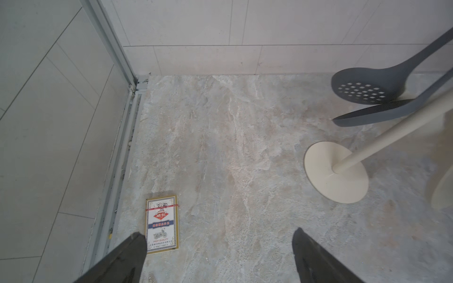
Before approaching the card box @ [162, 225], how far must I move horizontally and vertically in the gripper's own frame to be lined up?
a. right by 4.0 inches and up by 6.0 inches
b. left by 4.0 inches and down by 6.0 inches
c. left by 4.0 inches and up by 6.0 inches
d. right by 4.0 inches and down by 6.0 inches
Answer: b
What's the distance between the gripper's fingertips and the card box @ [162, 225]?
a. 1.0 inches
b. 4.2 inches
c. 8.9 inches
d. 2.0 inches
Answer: c
